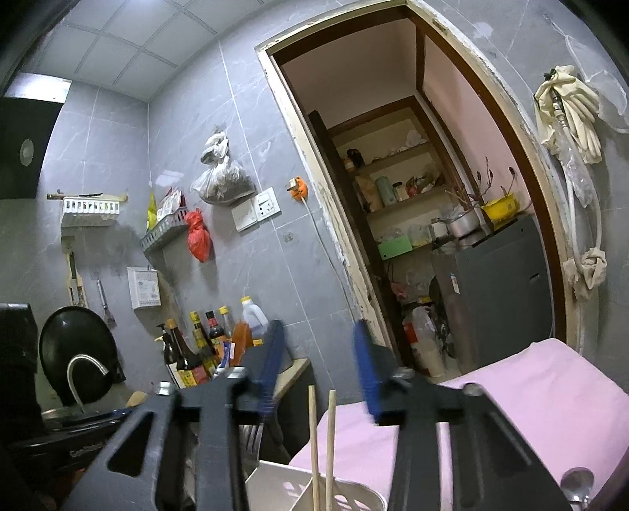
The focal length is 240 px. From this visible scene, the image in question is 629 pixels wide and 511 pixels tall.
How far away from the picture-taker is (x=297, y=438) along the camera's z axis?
761 mm

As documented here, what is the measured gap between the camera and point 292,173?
70.6 cm

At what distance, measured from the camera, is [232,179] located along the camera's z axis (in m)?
0.68

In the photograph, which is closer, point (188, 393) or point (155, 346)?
point (188, 393)

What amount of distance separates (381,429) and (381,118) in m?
2.12

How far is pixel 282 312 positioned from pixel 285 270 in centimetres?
13.7

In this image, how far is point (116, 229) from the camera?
0.73 metres

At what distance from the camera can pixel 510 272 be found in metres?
0.81

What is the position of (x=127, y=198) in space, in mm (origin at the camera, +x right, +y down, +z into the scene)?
(-740, -263, 706)

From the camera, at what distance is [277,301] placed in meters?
0.76

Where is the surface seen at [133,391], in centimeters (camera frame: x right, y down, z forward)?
(-64.1, 44.3, 57.9)

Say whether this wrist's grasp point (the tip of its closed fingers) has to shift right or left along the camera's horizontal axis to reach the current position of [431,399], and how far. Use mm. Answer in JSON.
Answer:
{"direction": "right", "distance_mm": 37}

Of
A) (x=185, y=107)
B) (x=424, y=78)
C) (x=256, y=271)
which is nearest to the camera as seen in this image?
(x=256, y=271)

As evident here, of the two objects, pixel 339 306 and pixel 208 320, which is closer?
pixel 339 306

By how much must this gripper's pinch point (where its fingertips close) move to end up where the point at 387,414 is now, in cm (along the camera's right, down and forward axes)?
(2.2, 1.3, -6.3)

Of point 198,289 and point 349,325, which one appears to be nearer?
point 349,325

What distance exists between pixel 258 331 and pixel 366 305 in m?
0.33

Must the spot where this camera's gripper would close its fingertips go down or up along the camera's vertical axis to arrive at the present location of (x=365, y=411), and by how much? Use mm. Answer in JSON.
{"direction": "down", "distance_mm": 211}

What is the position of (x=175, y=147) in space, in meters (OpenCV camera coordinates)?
(-0.646, -0.537, 0.872)

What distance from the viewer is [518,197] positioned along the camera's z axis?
2.834ft

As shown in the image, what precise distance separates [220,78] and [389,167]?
4.968 feet

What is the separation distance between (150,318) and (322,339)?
2.230 feet

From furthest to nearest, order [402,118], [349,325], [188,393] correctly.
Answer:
1. [402,118]
2. [349,325]
3. [188,393]

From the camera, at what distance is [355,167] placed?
1.88m

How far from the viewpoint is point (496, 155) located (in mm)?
916

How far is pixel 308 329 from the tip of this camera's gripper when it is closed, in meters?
0.63

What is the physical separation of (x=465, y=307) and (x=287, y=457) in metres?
0.96
